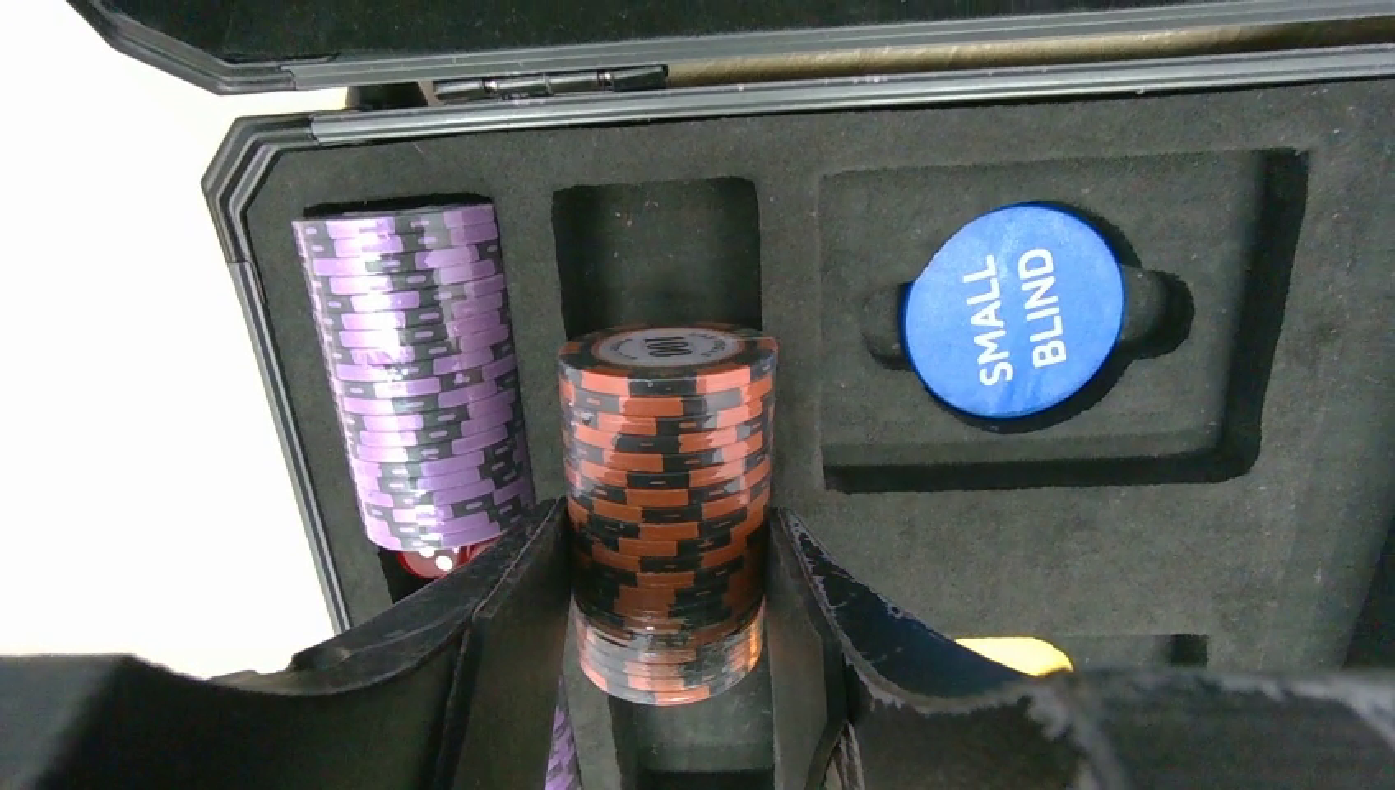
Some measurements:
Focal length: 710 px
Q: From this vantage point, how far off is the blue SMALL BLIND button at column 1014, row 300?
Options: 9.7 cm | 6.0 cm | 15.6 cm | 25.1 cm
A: 15.6 cm
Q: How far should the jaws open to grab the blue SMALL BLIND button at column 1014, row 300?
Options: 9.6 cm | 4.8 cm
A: 4.8 cm
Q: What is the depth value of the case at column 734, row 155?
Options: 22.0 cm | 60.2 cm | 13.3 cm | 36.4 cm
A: 13.3 cm
